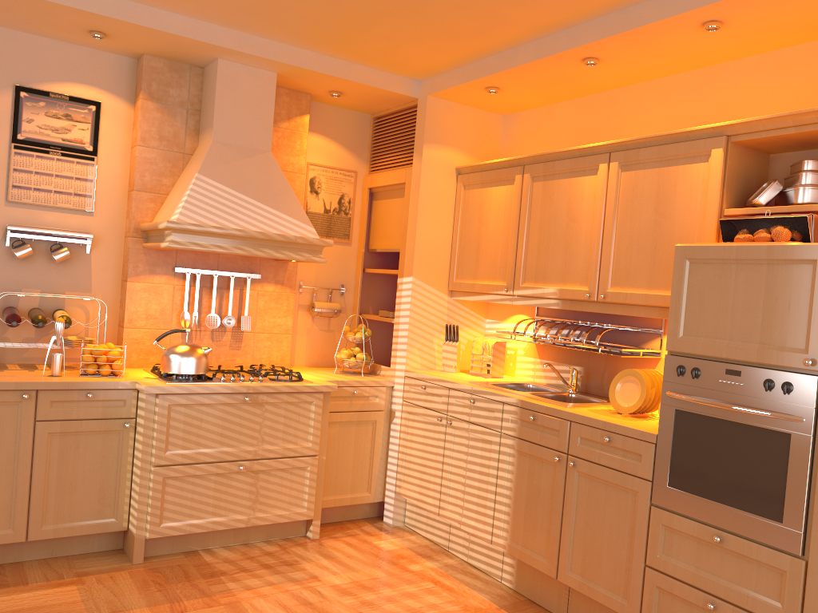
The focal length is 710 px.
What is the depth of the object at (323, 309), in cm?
463.2
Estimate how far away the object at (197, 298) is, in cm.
405.0
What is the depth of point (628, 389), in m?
3.149
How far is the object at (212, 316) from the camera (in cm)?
410.1
